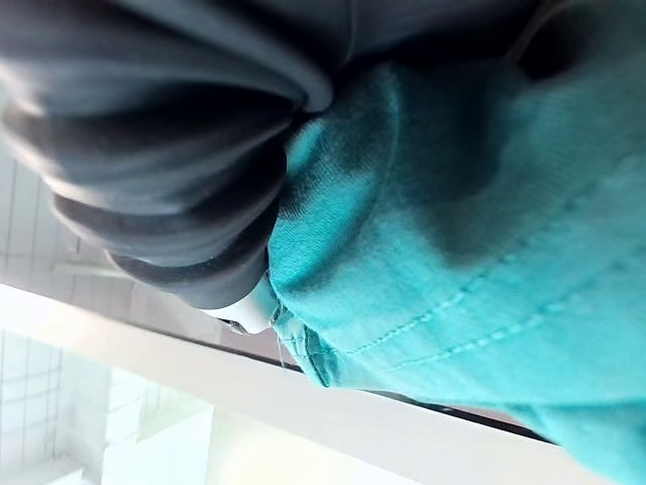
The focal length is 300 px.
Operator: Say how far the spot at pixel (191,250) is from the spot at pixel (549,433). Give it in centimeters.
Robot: 10 cm
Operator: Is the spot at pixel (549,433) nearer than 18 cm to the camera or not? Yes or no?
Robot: Yes
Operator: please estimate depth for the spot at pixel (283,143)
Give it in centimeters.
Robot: 7 cm
